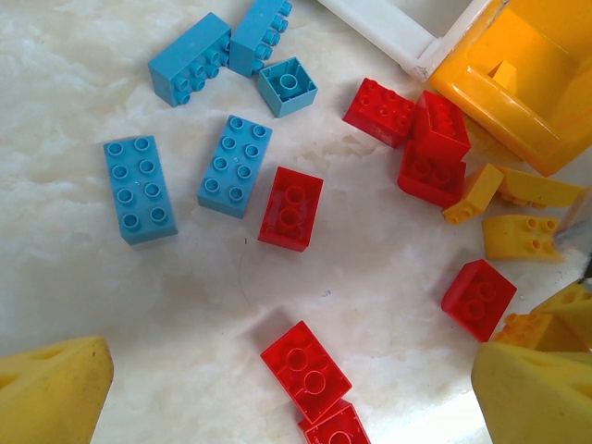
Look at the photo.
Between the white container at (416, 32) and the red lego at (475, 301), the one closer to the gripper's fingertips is the red lego.
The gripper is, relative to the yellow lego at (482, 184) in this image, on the left.
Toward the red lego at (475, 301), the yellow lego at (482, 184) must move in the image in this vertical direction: down.
